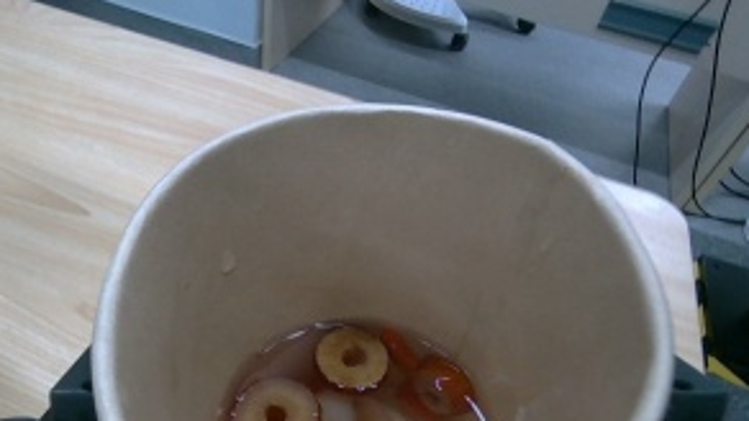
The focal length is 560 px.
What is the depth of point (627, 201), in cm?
35.1
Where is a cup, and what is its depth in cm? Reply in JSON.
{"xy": [416, 219], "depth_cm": 11.0}
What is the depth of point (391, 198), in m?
0.108
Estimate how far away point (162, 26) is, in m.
1.621
